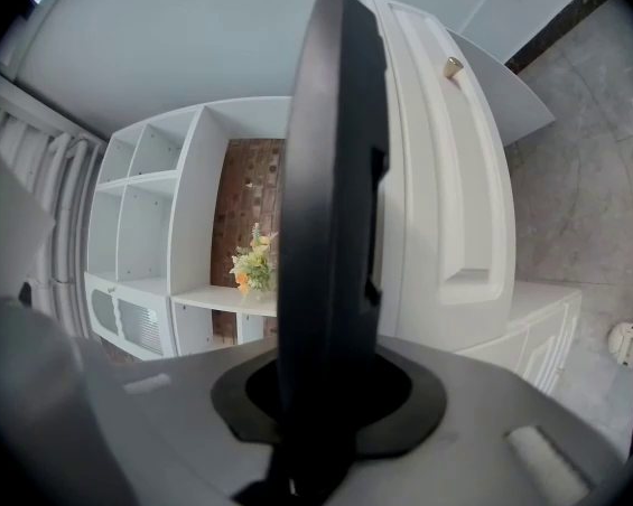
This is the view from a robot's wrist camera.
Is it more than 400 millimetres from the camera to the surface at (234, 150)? yes
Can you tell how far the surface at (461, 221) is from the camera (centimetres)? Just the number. 11.6
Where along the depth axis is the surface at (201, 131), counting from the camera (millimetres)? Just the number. 488
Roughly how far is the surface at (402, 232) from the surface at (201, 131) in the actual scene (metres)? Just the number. 0.758
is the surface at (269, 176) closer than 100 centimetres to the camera yes
